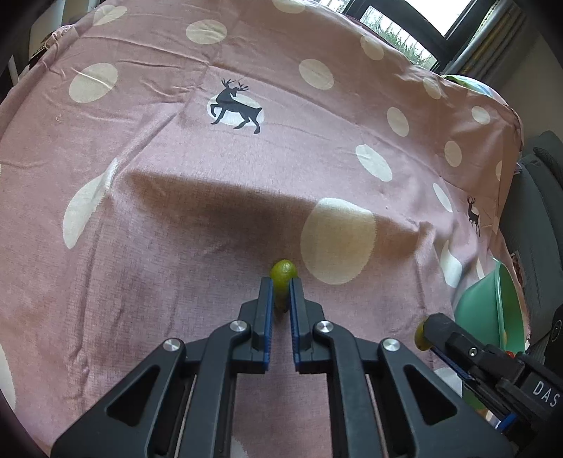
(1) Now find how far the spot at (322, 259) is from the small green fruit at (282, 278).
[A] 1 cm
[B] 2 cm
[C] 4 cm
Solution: [C] 4 cm
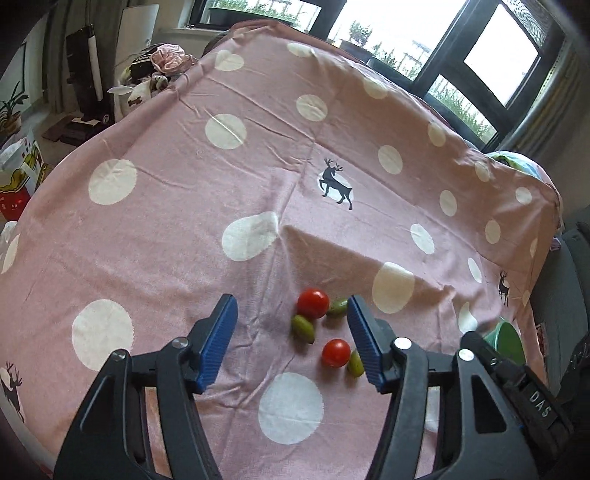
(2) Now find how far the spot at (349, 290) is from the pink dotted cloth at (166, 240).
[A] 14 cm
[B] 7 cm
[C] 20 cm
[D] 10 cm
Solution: [C] 20 cm
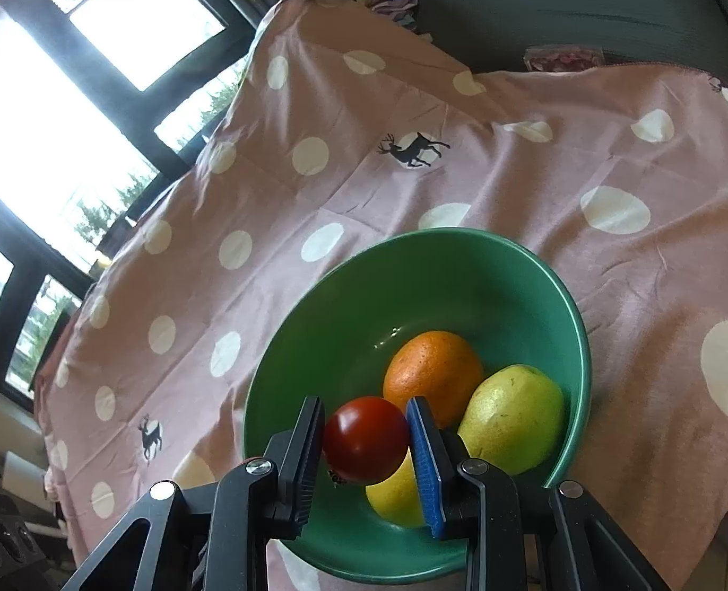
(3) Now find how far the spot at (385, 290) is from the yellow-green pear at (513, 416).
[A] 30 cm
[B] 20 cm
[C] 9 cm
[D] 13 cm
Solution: [D] 13 cm
